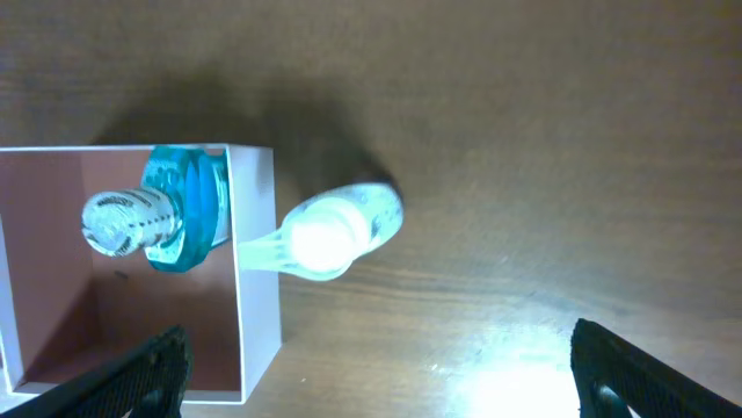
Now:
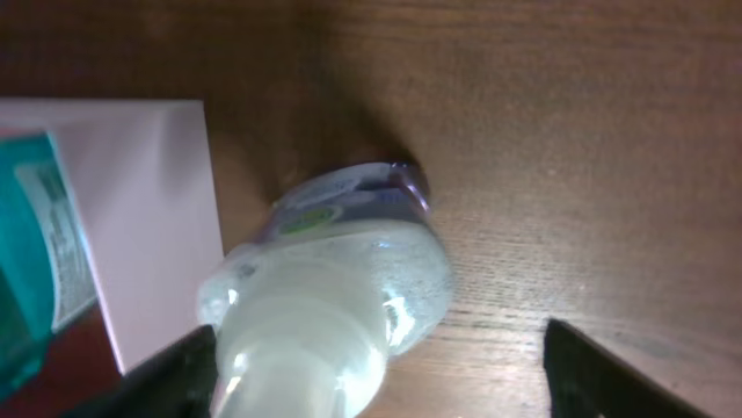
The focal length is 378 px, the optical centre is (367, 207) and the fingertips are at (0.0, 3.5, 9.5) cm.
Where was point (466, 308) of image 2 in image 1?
[432, 276]
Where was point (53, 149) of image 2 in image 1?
[227, 157]
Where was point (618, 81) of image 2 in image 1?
[503, 133]
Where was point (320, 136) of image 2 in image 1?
[338, 167]
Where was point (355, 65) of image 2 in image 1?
[357, 129]
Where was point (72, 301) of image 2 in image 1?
[221, 233]
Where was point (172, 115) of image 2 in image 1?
[261, 154]
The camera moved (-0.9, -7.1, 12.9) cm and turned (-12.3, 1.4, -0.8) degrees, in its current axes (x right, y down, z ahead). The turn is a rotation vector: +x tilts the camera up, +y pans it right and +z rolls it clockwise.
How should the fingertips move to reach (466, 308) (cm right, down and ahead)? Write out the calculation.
In image 1: (432, 276)
Lens distortion: small
With the camera's turn undone = (432, 276) rotated by (12.3, -1.4, 0.8) degrees = (421, 195)
Disparity in y = 195 - 308 = -113 px
Pixels from centre = 195 - 207 = -12 px
Depth = (focal length * move down - pixels from centre * move ahead) / disparity = (378 * (-7.1) - (-12) * 12.9) / (-113) = (-2683.8 - (-154.8)) / (-113) = -2529 / (-113) = 22.4 cm
Right of the camera = (x - centre x) * depth / focal length = (466 - 367) * 22.4 / 378 = 5.9 cm
Down from the camera = (y - centre y) * depth / focal length = (308 - 207) * 22.4 / 378 = 6.0 cm
From the fingertips = (right, down, depth) - fingertips = (5.9, 6.0, 22.4) - (0.0, 3.5, 9.5) = (5.9, 2.5, 12.9) cm
Would the fingertips close on that exact spot? no
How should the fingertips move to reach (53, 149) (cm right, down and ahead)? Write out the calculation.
In image 1: (227, 157)
Lens distortion: small
With the camera's turn undone = (227, 157) rotated by (12.3, -1.4, 0.8) degrees = (210, 67)
Disparity in x = 210 - 53 = 157 px
Pixels from centre = 210 - 367 = -157 px
Depth = (focal length * move right - pixels from centre * move ahead) / disparity = (378 * (-0.9) - (-157) * 12.9) / 157 = (-340.2 - (-2025.3)) / 157 = 1685.1 / 157 = 10.7 cm
Right of the camera = (x - centre x) * depth / focal length = (53 - 367) * 10.7 / 378 = -8.9 cm
Down from the camera = (y - centre y) * depth / focal length = (149 - 207) * 10.7 / 378 = -1.6 cm
From the fingertips = (right, down, depth) - fingertips = (-8.9, -1.6, 10.7) - (0.0, 3.5, 9.5) = (-8.9, -5.1, 1.2) cm
Would the fingertips close on that exact spot? no
